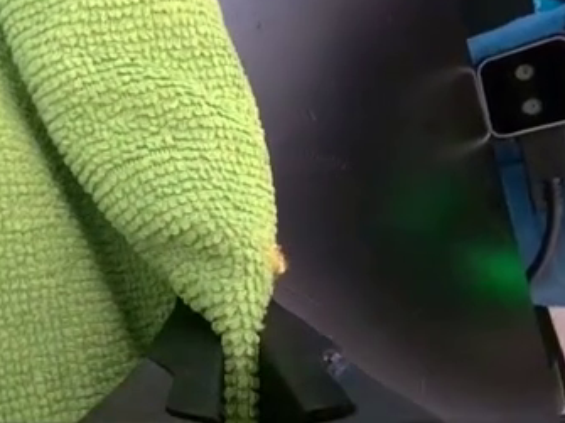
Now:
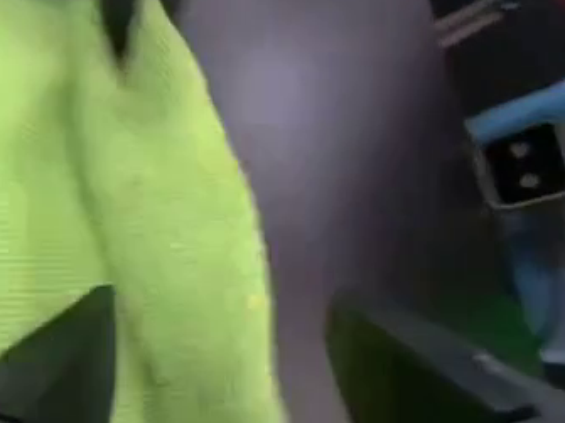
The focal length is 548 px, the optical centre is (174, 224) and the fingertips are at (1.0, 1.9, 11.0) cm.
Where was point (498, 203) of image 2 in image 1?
[495, 131]
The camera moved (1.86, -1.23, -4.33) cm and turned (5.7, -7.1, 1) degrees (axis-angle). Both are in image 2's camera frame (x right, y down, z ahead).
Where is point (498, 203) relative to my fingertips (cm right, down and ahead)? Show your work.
Same point in image 1: (495, 131)
Lens distortion: small
Without the rotation = (495, 131) rotated by (-5.7, 7.1, -1) degrees = (587, 174)
Parallax in x = 587 - 498 = 89 px
Pixels from centre = 587 - 174 = 413 px
Depth = (focal length * move right - pixels from centre * move ahead) / parallax = (548 * 1.86 - 413 * (-4.33)) / 89 = (1019.28 - (-1788.29)) / 89 = 2807.57 / 89 = 31.5 cm
Right of the camera ≈ 18.8 cm
Down from the camera ≈ -1.3 cm
Offset = (right, down, depth) - fingertips = (18.8, -1.3, 31.5) - (1.0, 1.9, 11.0) = (17.8, -3.2, 20.5) cm
Is that point where the fingertips would close? no
